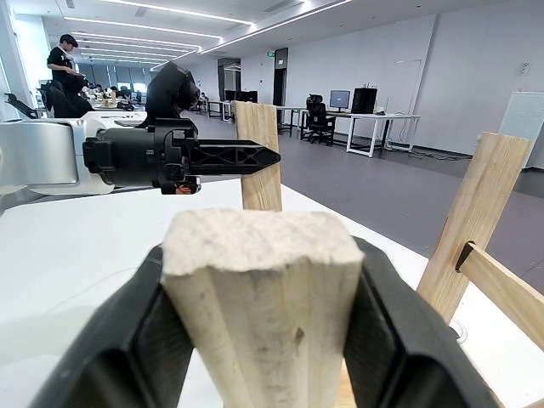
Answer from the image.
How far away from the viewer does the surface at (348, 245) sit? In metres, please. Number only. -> 0.064
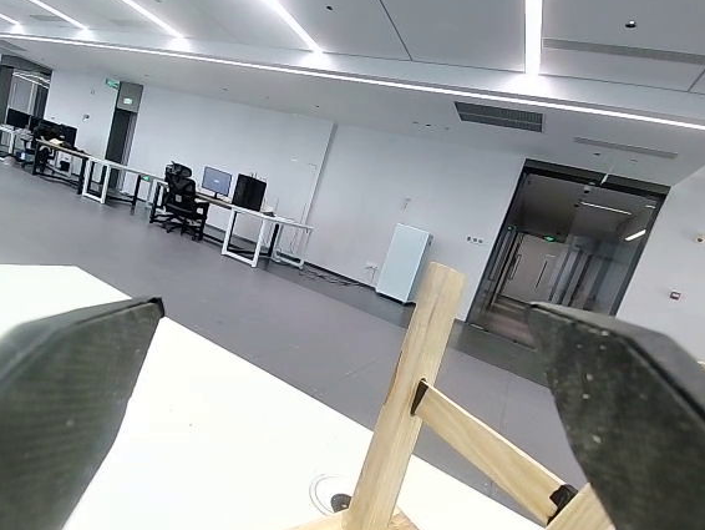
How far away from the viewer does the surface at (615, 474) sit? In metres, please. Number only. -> 0.064
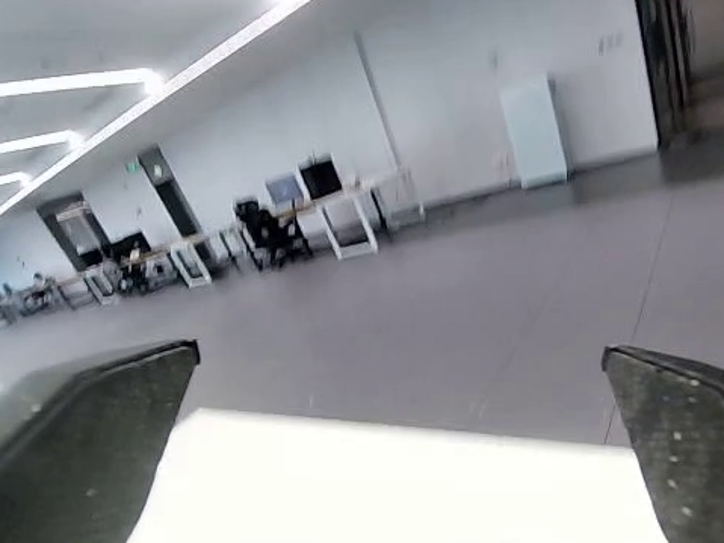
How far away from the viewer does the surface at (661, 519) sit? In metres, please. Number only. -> 0.070
